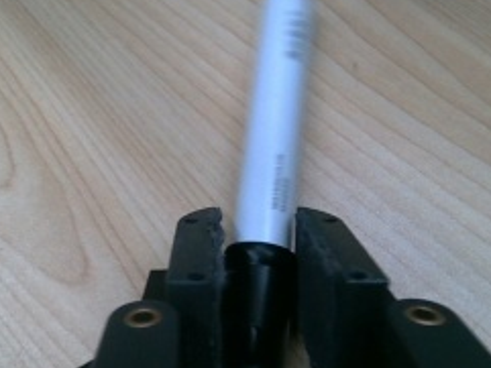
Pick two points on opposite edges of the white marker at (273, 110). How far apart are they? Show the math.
Actual size: about 1.5 cm
Opposite edges: (249, 108), (301, 114)
Size in pixels = sqrt((301 - 249)^2 + (114 - 108)^2) = 52 px
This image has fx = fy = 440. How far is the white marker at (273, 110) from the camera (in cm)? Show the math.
Depth = focal length * actual size / size in pixels = 440 * 1.5 / 52 = 12.7 cm
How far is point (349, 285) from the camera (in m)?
0.07
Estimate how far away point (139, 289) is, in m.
0.11
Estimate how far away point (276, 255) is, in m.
0.09
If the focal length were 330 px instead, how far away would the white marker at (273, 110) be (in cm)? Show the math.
Depth = focal length * actual size / size in pixels = 330 * 1.5 / 52 = 9.5 cm
